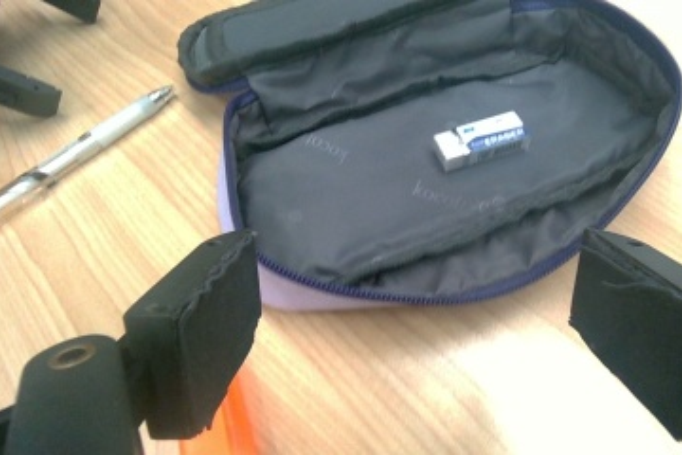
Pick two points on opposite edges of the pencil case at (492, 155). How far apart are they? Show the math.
True size ≈ 17.8 cm
Edges: (222, 155), (660, 155)
Size in the image = 660 − 222 = 438 px
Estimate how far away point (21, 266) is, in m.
0.20
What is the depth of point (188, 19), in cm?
29.5
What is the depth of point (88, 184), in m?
0.22
